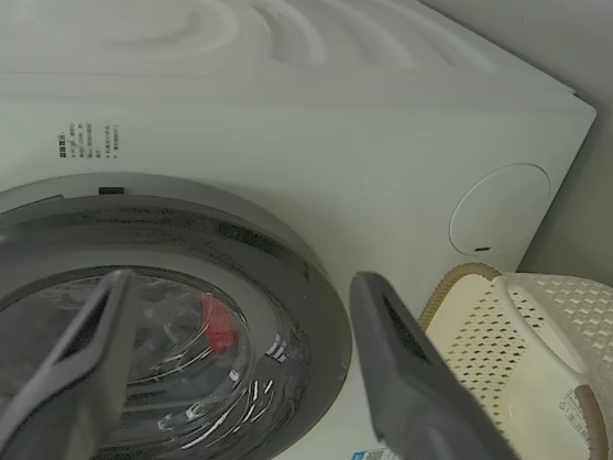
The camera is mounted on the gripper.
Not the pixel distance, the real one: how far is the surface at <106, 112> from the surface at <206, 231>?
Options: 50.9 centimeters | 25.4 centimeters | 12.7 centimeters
12.7 centimeters
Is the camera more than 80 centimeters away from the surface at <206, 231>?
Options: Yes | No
No
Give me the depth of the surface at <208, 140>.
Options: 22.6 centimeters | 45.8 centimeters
45.8 centimeters
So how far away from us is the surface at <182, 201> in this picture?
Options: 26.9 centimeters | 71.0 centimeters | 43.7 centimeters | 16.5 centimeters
43.7 centimeters
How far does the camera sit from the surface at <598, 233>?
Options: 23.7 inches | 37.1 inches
23.7 inches
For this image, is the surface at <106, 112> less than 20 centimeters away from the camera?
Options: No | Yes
No
